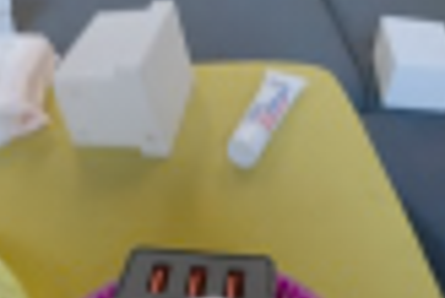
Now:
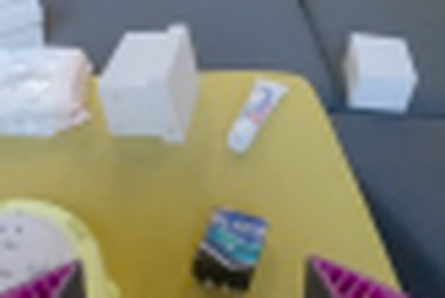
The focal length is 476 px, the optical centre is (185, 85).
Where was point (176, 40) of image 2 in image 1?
[158, 20]
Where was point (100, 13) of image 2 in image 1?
[86, 2]
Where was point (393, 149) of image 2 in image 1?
[440, 157]
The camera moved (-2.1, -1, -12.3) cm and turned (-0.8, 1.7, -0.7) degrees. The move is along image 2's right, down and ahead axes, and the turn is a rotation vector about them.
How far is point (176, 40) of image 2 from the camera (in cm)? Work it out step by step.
Same point in image 1: (158, 20)
Lens distortion: small
Corrected for the turn = (158, 20) rotated by (0.8, -1.7, 0.7) degrees = (145, 13)
Shift in x = 145 - 176 = -31 px
Pixels from centre = 145 - 185 = -40 px
Depth = (focal length · move right - pixels from centre · move ahead) / shift = (476 · (-2.1) - (-40) · (-12.3)) / (-31) = (-999.6 - 492) / (-31) = -1491.6 / (-31) = 48.1 cm
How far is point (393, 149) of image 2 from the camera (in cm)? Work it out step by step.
Same point in image 1: (440, 157)
Lens distortion: too large to triangulate
Estimated depth ≈ 53.9 cm
